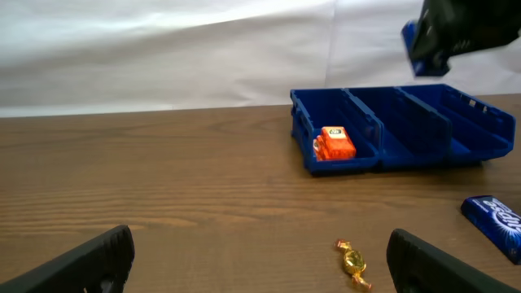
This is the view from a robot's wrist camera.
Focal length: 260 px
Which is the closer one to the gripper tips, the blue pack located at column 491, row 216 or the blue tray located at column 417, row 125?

My pick is the blue pack.

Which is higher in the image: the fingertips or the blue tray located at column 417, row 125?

In the image, the blue tray located at column 417, row 125 appears higher than the fingertips.

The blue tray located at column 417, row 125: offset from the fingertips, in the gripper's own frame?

Move the gripper 23.6 cm right, 8.1 cm down and 33.2 cm forward.

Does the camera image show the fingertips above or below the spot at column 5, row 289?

The fingertips appear above the spot at column 5, row 289 in the camera image.

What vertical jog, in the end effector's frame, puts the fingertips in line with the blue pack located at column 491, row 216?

The up/down move of the end effector in its own frame that lines it up with the blue pack located at column 491, row 216 is 12.5 cm down.

